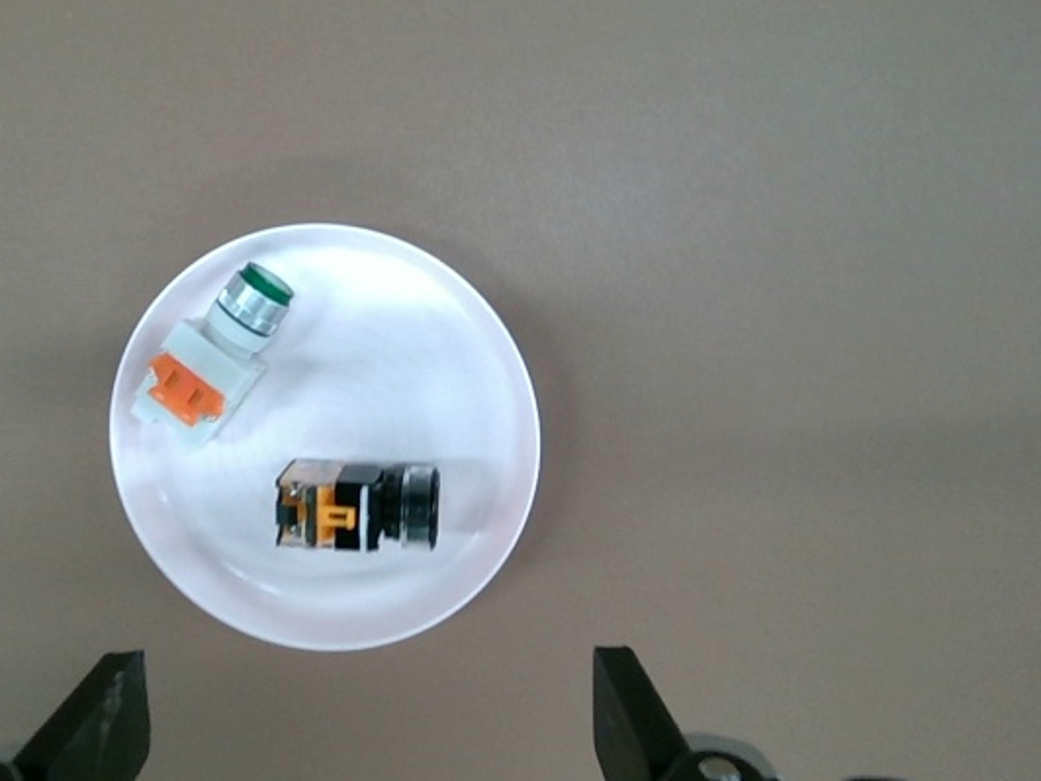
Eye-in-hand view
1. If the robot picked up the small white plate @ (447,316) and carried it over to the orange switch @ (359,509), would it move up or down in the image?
down
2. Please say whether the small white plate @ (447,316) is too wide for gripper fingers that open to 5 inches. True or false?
true
